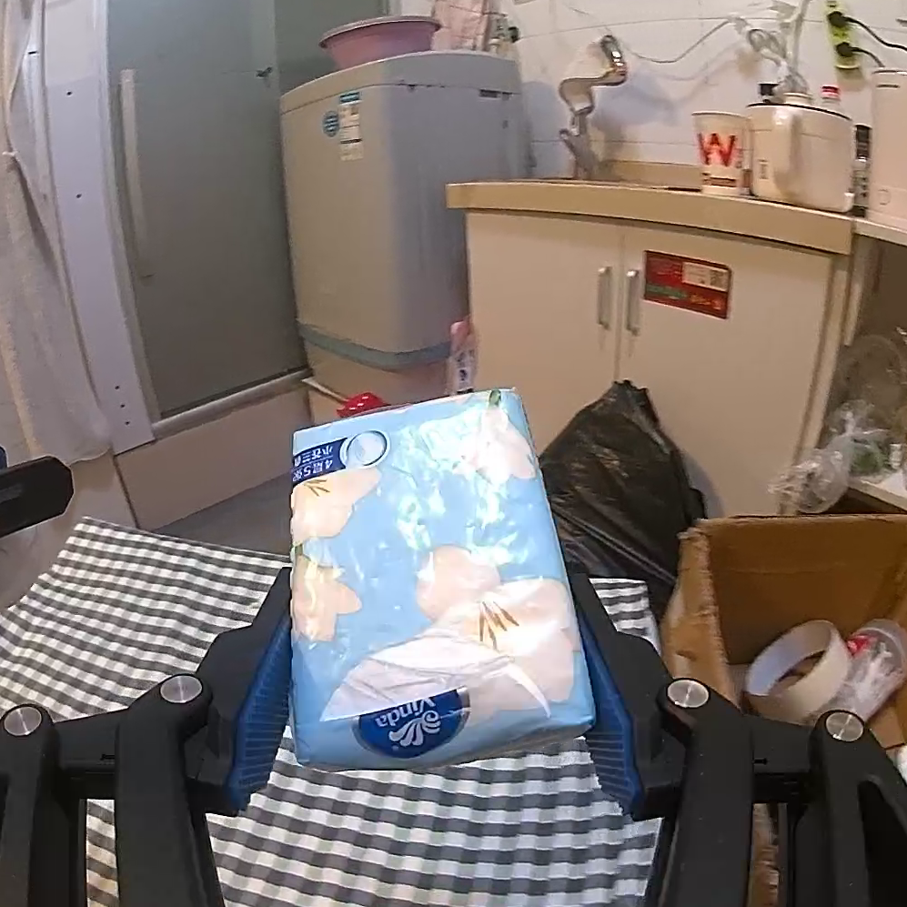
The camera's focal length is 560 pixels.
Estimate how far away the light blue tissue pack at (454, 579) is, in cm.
10.1
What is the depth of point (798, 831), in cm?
5.3
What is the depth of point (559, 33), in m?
1.105
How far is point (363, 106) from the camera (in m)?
0.972
